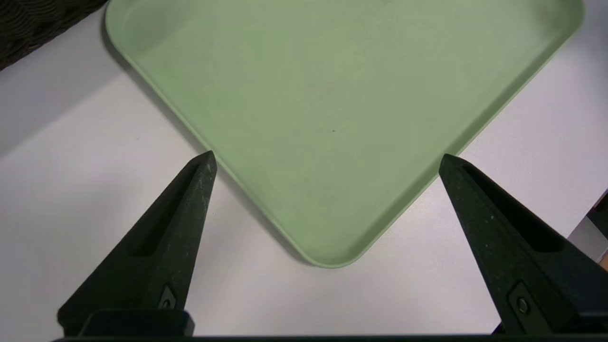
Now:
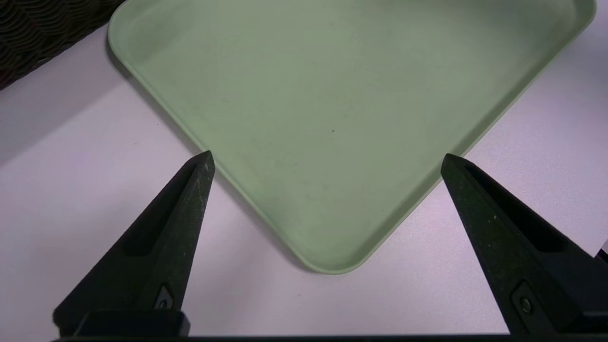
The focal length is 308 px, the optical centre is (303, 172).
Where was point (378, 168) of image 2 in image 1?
[376, 166]
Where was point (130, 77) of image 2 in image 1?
[129, 68]
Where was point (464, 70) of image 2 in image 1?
[462, 69]
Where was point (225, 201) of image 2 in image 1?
[226, 196]
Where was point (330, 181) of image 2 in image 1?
[329, 178]
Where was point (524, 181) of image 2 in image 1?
[512, 179]
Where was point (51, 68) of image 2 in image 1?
[44, 56]
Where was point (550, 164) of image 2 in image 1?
[537, 163]
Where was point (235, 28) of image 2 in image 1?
[236, 18]
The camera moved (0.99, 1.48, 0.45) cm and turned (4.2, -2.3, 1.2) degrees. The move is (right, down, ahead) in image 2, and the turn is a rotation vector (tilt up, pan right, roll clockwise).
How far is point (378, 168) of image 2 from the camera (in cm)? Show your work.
Match in image 1: (376, 166)
Lens distortion: small
With the camera's turn undone = (376, 166) rotated by (-4.2, 2.3, -1.2) degrees = (389, 187)
Shift in y = 187 - 168 = 19 px
Pixels from centre = 187 - 172 = 15 px
Depth = (focal length * move down - pixels from centre * move ahead) / shift = (308 * 1.48 - 15 * 0.45) / 19 = (455.84 - 6.75) / 19 = 449.09 / 19 = 23.6 cm
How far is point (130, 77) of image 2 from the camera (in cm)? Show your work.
Match in image 1: (129, 68)
Lens distortion: small
With the camera's turn undone = (129, 68) rotated by (-4.2, 2.3, -1.2) degrees = (147, 98)
Shift in y = 98 - 77 = 21 px
Pixels from centre = 98 - 172 = -74 px
Depth = (focal length * move down - pixels from centre * move ahead) / shift = (308 * 1.48 - (-74) * 0.45) / 21 = (455.84 - (-33.3)) / 21 = 489.14 / 21 = 23.3 cm
